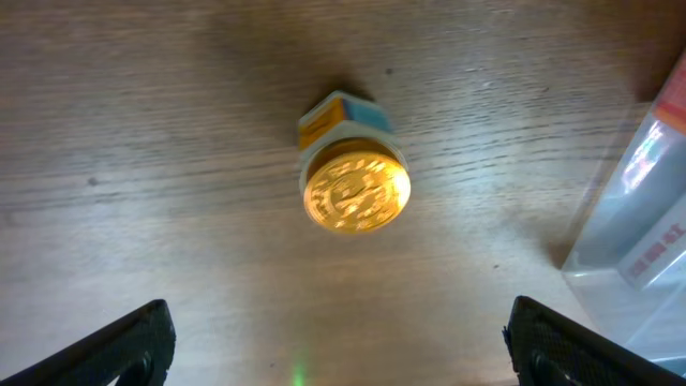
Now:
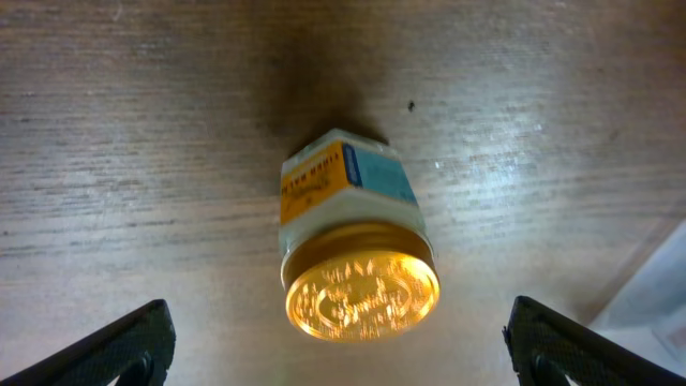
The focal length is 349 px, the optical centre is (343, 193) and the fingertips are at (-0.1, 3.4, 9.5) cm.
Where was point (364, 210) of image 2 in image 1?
[356, 132]
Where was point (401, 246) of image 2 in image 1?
[381, 151]
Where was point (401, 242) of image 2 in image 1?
[381, 150]
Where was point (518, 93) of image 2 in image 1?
[467, 60]
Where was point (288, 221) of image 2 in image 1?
[305, 148]
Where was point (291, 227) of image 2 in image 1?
[307, 151]
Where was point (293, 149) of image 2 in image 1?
[306, 108]
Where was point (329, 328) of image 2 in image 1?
[336, 216]
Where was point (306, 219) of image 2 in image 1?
[316, 143]
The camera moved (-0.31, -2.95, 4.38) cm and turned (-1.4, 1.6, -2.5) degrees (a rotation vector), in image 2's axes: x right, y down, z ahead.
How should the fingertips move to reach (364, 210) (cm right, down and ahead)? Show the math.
Match in image 1: (356, 132)
Lens distortion: small
Corrected for the turn = (356, 132) rotated by (1.4, -1.6, 2.5) degrees = (349, 124)
Disparity in y = 124 − 210 = -86 px
Pixels from centre = 124 − 193 = -69 px
Depth = (focal length × move down − pixels from centre × move ahead) / disparity = (349 × (-2.95) − (-69) × 4.38) / (-86) = (-1029.55 − (-302.22)) / (-86) = -727.33 / (-86) = 8.5 cm
Right of the camera = (x − centre x) × depth / focal length = (364 − 343) × 8.5 / 349 = 0.5 cm
Down from the camera = (y − centre y) × depth / focal length = (210 − 193) × 8.5 / 349 = 0.4 cm
From the fingertips = (right, down, depth) − fingertips = (0.5, 0.4, 8.5) − (-0.1, 3.4, 9.5) = (0.6, -3.0, -1.0) cm
Between the fingers? no
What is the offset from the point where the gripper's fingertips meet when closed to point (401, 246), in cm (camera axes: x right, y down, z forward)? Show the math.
Match in image 1: (381, 151)
Lens distortion: small
Corrected for the turn = (381, 151) rotated by (1.4, -1.6, 2.5) degrees = (373, 144)
Disparity in y = 144 − 246 = -102 px
Pixels from centre = 144 − 193 = -49 px
Depth = (focal length × move down − pixels from centre × move ahead) / disparity = (349 × (-2.95) − (-49) × 4.38) / (-102) = (-1029.55 − (-214.62)) / (-102) = -814.93 / (-102) = 8.0 cm
Right of the camera = (x − centre x) × depth / focal length = (401 − 343) × 8.0 / 349 = 1.3 cm
Down from the camera = (y − centre y) × depth / focal length = (246 − 193) × 8.0 / 349 = 1.2 cm
From the fingertips = (right, down, depth) − fingertips = (1.3, 1.2, 8.0) − (-0.1, 3.4, 9.5) = (1.4, -2.2, -1.5) cm
Between the fingers? no
